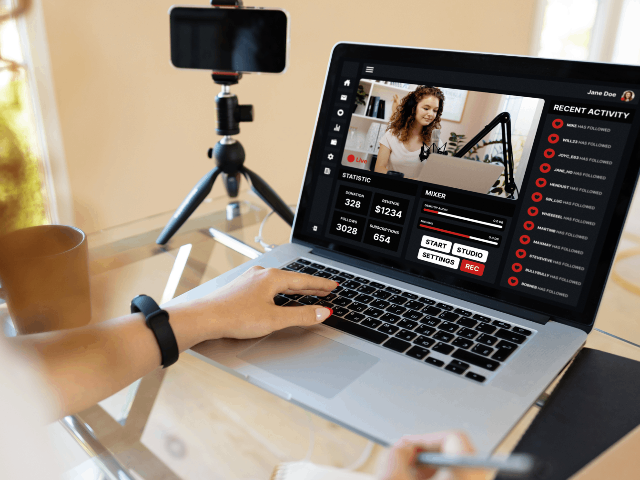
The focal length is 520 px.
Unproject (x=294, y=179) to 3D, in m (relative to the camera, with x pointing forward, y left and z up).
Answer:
(2.17, 0.11, 0.25)

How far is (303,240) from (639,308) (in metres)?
1.83

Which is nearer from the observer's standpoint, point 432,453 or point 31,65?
point 31,65

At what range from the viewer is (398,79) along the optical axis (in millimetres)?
765

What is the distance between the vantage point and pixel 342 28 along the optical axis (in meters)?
2.03

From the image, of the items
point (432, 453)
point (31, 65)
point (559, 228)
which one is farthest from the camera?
point (559, 228)

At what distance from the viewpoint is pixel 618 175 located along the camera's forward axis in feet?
2.09

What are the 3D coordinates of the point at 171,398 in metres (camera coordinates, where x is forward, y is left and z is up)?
(0.68, 0.20, -0.21)

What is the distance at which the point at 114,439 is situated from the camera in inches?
22.9

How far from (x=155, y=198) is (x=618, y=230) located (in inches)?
51.7

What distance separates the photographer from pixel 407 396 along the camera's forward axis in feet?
1.74

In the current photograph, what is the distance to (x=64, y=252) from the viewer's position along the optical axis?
464 millimetres

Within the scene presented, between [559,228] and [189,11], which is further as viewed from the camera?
[189,11]

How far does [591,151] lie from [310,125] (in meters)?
1.56

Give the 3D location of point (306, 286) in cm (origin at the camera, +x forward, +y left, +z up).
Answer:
(69, 2, -6)

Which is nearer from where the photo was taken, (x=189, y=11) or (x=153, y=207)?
(x=189, y=11)

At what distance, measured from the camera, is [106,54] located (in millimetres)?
1367

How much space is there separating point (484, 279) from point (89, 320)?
507 mm

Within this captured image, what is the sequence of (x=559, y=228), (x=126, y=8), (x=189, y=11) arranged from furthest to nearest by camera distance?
(x=126, y=8)
(x=189, y=11)
(x=559, y=228)

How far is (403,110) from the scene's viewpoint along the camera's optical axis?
0.76 meters

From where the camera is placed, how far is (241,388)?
25.6 inches

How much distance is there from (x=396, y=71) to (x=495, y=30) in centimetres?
228

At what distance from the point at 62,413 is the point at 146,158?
118 centimetres
